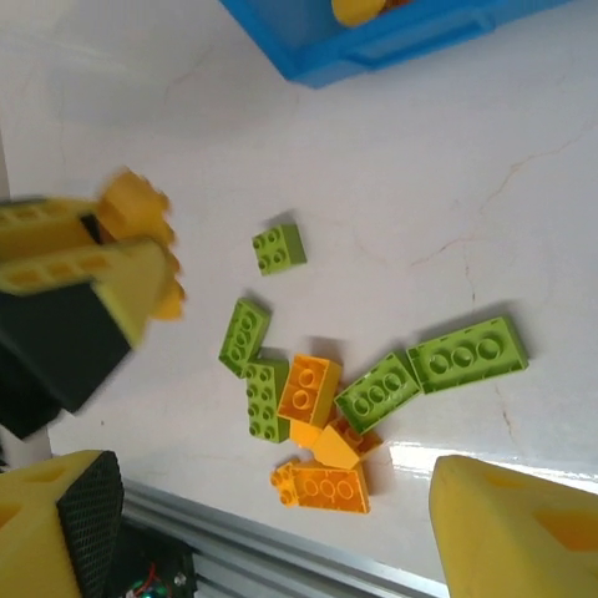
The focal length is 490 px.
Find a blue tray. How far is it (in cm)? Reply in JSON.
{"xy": [312, 49], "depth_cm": 28.0}
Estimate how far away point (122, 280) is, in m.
0.174
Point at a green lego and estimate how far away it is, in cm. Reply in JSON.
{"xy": [481, 351], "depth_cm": 28.4}
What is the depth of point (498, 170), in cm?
27.3
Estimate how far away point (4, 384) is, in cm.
16.4
